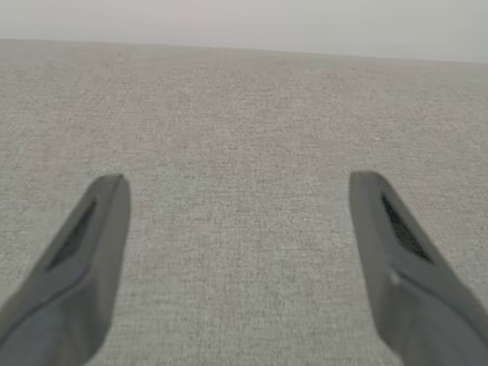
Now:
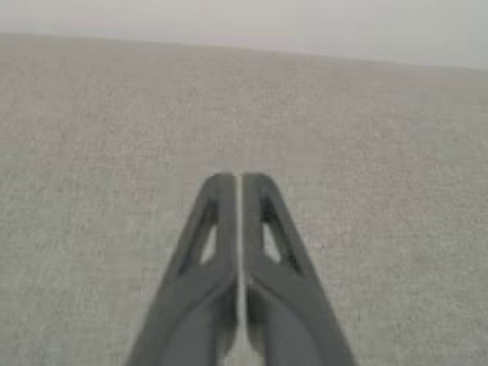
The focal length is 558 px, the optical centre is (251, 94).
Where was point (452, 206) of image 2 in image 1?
[456, 213]
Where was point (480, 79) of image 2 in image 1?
[481, 74]
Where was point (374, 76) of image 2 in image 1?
[372, 74]
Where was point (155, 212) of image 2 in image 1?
[144, 230]
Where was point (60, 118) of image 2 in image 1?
[45, 130]
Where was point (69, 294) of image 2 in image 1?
hidden
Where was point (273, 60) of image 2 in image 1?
[267, 61]
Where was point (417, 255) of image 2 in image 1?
hidden
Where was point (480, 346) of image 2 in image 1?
out of view
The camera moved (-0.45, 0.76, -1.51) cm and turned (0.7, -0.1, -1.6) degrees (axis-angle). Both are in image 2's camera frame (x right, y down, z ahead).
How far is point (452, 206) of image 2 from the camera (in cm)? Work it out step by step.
In image 1: (456, 213)
Lens distortion: small
Without the rotation = (456, 213) rotated by (-0.7, 0.1, 1.6) degrees = (454, 226)
Shift in y = 226 - 206 = 20 px
Pixels from centre = 226 - 94 = 132 px
Depth = (focal length · move down - pixels from centre · move ahead) / shift = (558 · 0.76 - 132 · (-1.51)) / 20 = (424.08 - (-199.32)) / 20 = 623.4 / 20 = 31.2 cm
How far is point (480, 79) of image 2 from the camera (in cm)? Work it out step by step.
In image 1: (481, 74)
Lens distortion: small
Without the rotation = (481, 74) rotated by (-0.7, 0.1, 1.6) degrees = (482, 87)
Shift in y = 87 - 79 = 8 px, too small to triangulate
Depth by eye ≈ 48.7 cm
